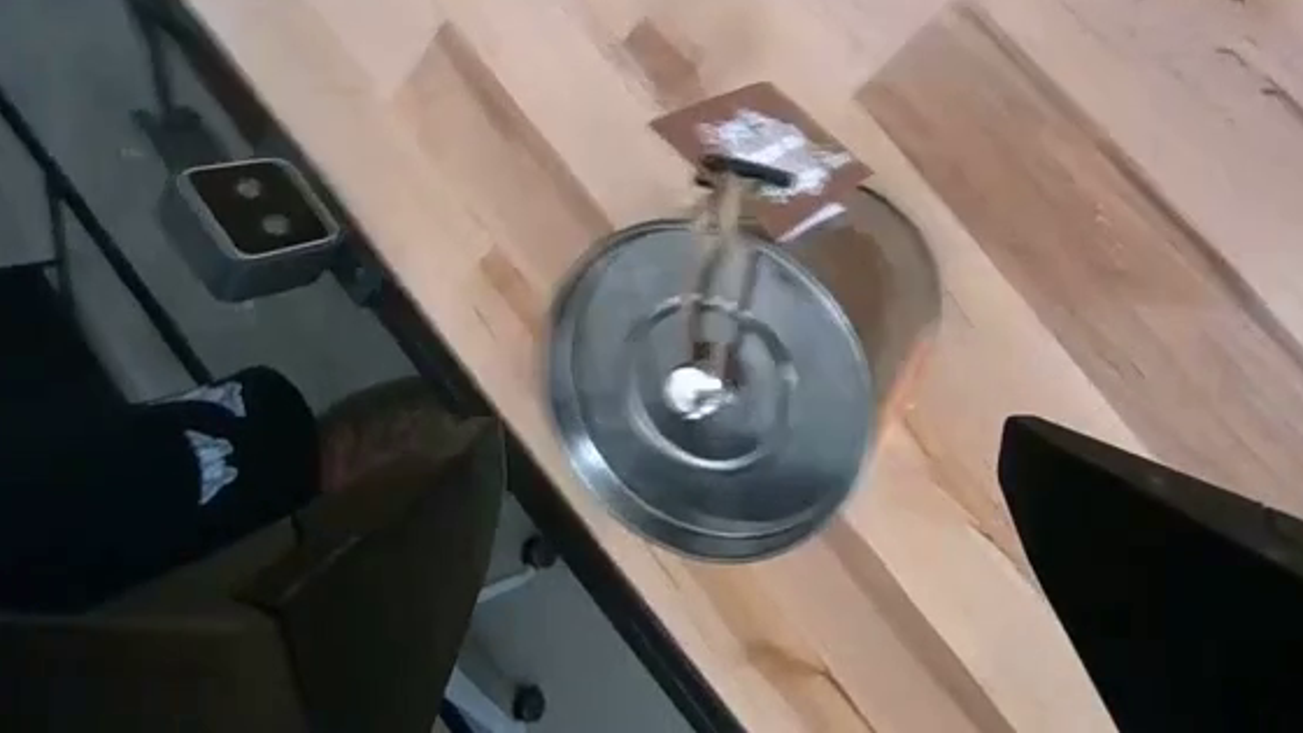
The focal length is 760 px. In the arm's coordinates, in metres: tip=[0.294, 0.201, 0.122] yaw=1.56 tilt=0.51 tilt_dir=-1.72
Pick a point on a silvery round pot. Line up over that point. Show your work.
Silvery round pot: pixel (727, 382)
Going straight down, the gripper lands at: (861, 360)
Offset right in the picture ≈ -0.026 m
Offset up in the picture ≈ -0.009 m
Picture right, in the arm's axes = (cos(yaw), sin(yaw)) = (cos(1.56), sin(1.56)) = (0.011, 1.000)
Picture up, in the arm's axes = (-sin(yaw), cos(yaw)) = (-1.000, 0.011)
Move = offset right * picture right + offset up * picture up = -0.026 * (0.011, 1.000) + (-0.009) * (-1.000, 0.011) = (0.009, -0.026) m
New position = tip + move = (0.294, 0.201) + (0.009, -0.026) = (0.303, 0.175) m
Length of the move = sqrt(0.009^2 + (-0.026)^2) = 0.028 m
Lined up before moving (within 0.02 m)? 0.028 >= 0.02, so no
